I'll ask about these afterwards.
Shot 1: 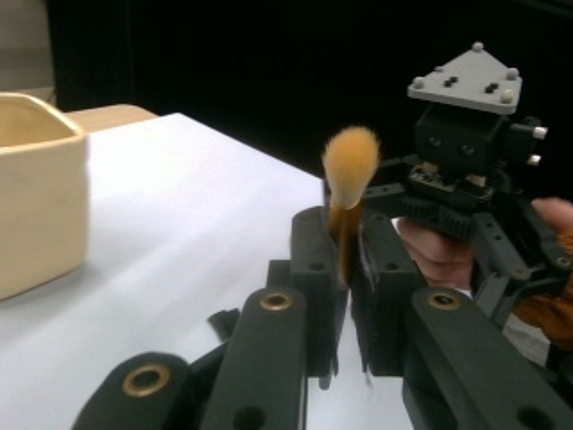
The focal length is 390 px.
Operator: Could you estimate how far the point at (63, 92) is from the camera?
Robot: approximately 1.311 meters
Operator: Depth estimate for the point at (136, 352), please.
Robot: approximately 0.256 meters
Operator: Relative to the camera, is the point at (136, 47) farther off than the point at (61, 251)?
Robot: yes
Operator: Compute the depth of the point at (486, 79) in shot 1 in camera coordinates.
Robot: approximately 0.217 meters
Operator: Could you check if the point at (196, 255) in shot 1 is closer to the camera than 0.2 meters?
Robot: no
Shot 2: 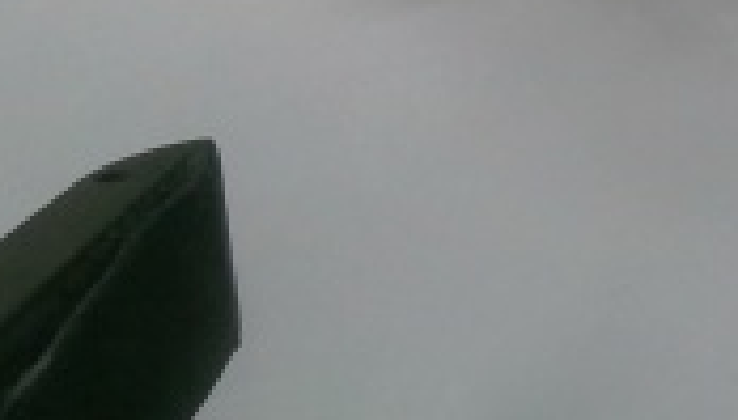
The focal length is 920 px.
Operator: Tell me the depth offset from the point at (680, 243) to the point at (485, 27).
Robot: approximately 0.071 meters
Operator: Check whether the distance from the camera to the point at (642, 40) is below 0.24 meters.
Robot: no
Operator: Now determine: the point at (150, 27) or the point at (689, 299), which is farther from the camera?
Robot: the point at (150, 27)
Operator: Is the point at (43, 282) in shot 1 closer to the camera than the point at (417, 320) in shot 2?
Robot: no
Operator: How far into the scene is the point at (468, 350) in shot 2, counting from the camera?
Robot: approximately 0.210 meters
